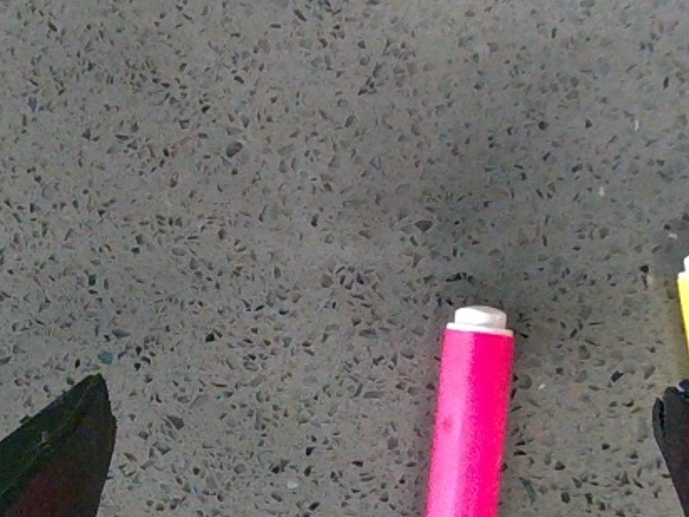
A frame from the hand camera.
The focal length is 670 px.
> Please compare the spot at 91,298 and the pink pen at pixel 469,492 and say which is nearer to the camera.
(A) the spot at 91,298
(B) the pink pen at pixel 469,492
(B)
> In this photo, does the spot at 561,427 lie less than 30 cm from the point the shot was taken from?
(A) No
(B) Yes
(B)
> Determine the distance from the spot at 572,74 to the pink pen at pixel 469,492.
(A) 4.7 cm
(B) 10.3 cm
(B)
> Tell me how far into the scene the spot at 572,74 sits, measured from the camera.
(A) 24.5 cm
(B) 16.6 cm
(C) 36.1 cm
(B)
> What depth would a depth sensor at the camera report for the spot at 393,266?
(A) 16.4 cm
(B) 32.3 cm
(A)
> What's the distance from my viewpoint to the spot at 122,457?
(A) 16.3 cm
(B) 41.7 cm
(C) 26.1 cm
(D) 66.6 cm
(A)
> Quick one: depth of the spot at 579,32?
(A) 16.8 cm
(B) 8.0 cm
(A)
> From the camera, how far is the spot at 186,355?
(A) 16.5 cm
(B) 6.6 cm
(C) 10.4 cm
(A)
